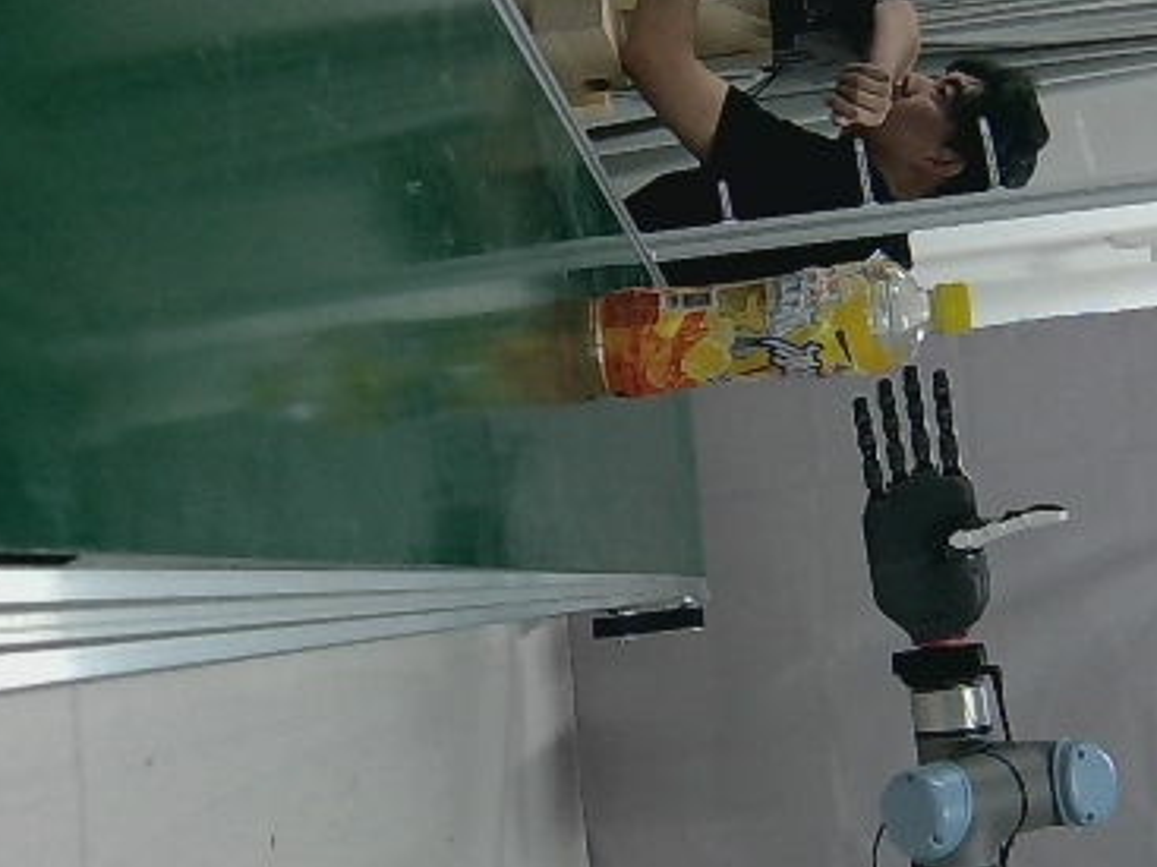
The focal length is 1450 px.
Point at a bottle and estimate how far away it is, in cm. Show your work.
Location: (679, 329)
Opposite edges: (777, 278), (786, 376)
Apparent size = √((786 − 777)² + (376 − 278)²) = 98 px
Actual size ≈ 6.1 cm
Depth = focal length × actual size / apparent size = 1450 × 6.1 / 98 = 90.3 cm
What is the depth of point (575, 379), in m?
0.81
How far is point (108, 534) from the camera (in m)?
0.24
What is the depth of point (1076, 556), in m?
1.70
